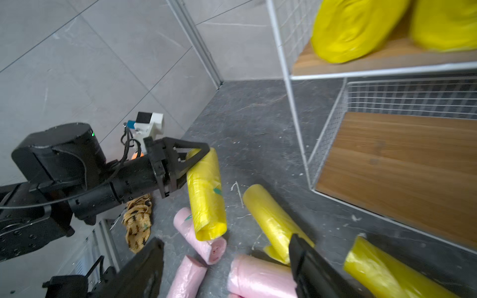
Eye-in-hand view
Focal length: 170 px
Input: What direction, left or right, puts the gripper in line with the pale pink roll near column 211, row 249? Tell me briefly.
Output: Left for the pale pink roll near column 211, row 249.
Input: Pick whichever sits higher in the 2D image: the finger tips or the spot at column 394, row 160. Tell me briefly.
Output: In the 2D image, the spot at column 394, row 160 appears higher than the finger tips.
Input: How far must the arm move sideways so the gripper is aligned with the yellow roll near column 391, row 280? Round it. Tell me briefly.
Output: Approximately 18 centimetres to the right.
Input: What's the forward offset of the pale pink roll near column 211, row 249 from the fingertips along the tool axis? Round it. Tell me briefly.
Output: Still 14 centimetres.
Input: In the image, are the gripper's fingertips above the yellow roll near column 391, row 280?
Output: Yes.
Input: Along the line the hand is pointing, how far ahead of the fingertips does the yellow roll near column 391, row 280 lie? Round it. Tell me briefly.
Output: Roughly 5 centimetres.
